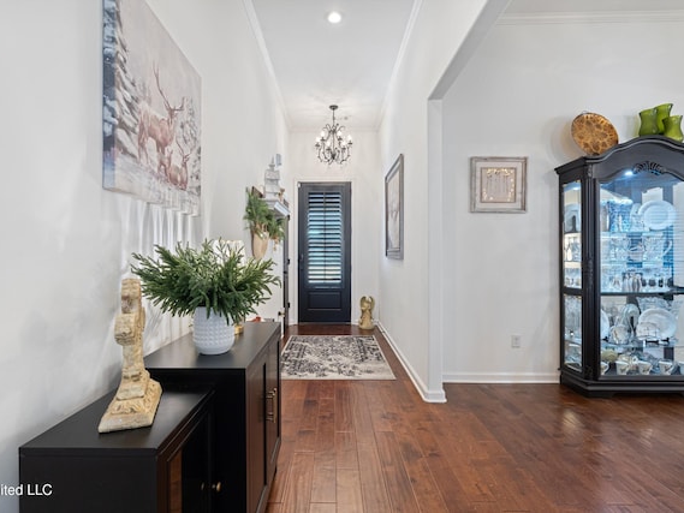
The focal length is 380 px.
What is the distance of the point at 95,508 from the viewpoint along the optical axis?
0.81 meters

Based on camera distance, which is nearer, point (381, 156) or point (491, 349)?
point (491, 349)

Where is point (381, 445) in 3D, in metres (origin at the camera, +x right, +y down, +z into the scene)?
(0.24, 1.16, 2.32)

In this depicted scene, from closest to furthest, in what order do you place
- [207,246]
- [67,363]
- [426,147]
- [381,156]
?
[67,363] < [207,246] < [426,147] < [381,156]

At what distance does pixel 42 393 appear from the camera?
3.14 feet

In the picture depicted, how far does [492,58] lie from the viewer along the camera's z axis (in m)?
3.53

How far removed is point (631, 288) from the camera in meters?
3.28

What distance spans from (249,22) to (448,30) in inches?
74.2

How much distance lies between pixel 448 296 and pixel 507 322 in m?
0.60

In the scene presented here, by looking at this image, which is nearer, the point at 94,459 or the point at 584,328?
the point at 94,459

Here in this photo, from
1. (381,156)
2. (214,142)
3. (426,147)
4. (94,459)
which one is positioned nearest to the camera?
(94,459)

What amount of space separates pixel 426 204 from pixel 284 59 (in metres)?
2.49

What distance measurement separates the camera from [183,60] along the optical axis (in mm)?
1801

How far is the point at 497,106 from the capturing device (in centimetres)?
353

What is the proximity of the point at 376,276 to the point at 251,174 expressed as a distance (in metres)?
3.40

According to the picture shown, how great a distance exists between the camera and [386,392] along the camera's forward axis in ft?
10.6

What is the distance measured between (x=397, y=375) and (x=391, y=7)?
3377mm

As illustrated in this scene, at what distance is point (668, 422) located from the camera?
2.74 m

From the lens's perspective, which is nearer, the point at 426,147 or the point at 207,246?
the point at 207,246

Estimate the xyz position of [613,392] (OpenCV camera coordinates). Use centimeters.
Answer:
(225, 112, 317)

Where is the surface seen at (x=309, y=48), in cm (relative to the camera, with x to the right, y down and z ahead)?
(-35, -221, 400)

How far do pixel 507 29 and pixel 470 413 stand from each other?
11.1ft

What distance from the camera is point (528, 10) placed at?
3.41m
